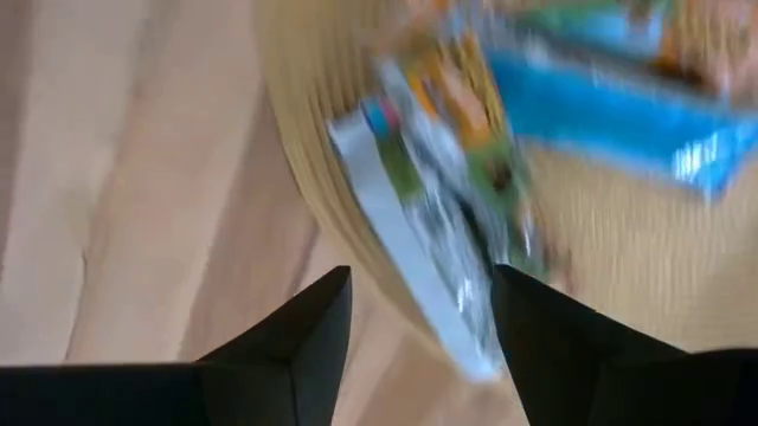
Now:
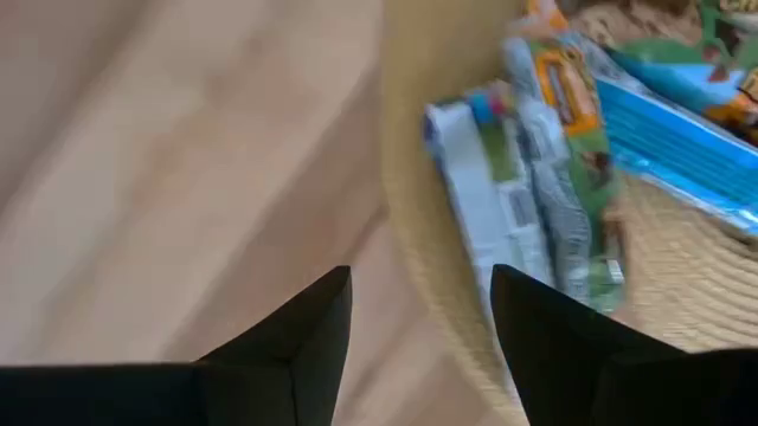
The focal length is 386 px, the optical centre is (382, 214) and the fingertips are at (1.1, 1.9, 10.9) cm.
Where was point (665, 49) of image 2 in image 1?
[572, 4]
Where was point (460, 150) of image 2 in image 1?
[364, 169]
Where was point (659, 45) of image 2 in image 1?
[566, 1]
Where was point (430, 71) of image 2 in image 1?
[320, 79]
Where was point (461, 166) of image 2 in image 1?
[369, 185]
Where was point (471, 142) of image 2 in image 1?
[373, 159]
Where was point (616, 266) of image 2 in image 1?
[541, 252]
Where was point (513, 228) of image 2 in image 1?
[429, 241]
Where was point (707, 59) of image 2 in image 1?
[622, 5]
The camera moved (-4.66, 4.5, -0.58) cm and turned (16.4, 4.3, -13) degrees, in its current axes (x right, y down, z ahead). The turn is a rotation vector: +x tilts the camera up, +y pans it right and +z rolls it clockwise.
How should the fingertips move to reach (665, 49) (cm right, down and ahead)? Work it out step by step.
In image 1: (572, 4)
Lens distortion: small
With the camera's turn undone = (572, 4) rotated by (-16.4, -4.3, 13) degrees = (548, 172)
Disparity in y = 172 − 49 = 123 px
Pixels from centre = 172 − 214 = -42 px
Depth = (focal length × move down − pixels from centre × move ahead) / disparity = (386 × 4.5 − (-42) × (-0.58)) / 123 = (1737 − 24.36) / 123 = 1712.64 / 123 = 13.9 cm
Right of the camera ≈ 10.3 cm
Down from the camera ≈ -6.1 cm
From the fingertips = (right, down, depth) − fingertips = (10.3, -6.1, 13.9) − (1.1, 1.9, 10.9) = (9.2, -8.0, 3.0) cm
Would closing now pinch that exact spot? no
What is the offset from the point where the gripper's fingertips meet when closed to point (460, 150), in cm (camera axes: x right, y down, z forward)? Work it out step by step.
In image 1: (364, 169)
Lens distortion: small
With the camera's turn undone = (364, 169) rotated by (-16.4, -4.3, 13) degrees = (333, 273)
Disparity in x = 333 − 460 = -127 px
Pixels from centre = 333 − 382 = -49 px
Depth = (focal length × move right − pixels from centre × move ahead) / disparity = (386 × (-4.66) − (-49) × (-0.58)) / (-127) = (-1798.76 − 28.42) / (-127) = -1827.18 / (-127) = 14.4 cm
Right of the camera = (x − centre x) × depth / focal length = (460 − 382) × 14.4 / 386 = 2.9 cm
Down from the camera = (y − centre y) × depth / focal length = (150 − 214) × 14.4 / 386 = -2.4 cm
From the fingertips = (right, down, depth) − fingertips = (2.9, -2.4, 14.4) − (1.1, 1.9, 10.9) = (1.8, -4.3, 3.5) cm
Would closing now pinch that exact spot? no
